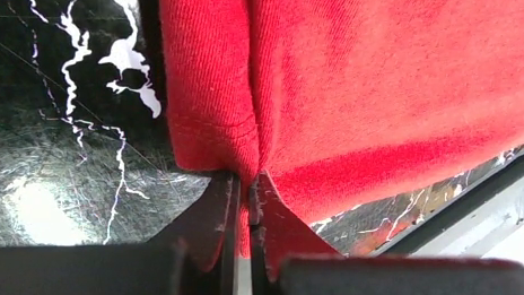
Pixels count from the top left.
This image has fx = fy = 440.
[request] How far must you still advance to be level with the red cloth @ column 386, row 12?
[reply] About 3.1 centimetres along the axis.
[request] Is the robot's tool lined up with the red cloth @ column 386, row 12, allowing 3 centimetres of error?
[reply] no
